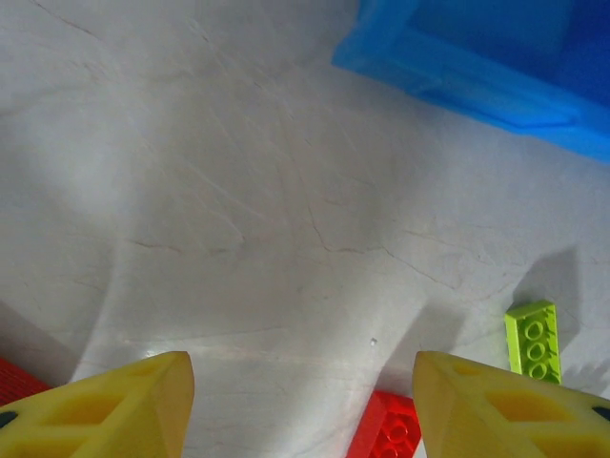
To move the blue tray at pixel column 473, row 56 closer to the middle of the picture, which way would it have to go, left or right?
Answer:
Left.
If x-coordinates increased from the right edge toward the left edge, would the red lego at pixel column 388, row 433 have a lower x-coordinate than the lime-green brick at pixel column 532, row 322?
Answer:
No.
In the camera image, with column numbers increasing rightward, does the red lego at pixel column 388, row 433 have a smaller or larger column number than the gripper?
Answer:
Larger.
